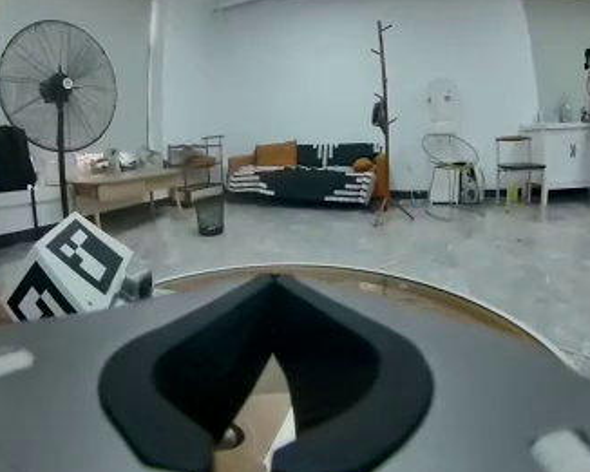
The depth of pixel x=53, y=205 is 175 centimeters.
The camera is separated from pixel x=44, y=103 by 109 centimeters.
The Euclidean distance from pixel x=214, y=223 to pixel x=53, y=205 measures 134 centimeters.
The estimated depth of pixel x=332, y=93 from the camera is 294 centimeters.
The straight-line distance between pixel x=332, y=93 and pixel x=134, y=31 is 244 centimeters.
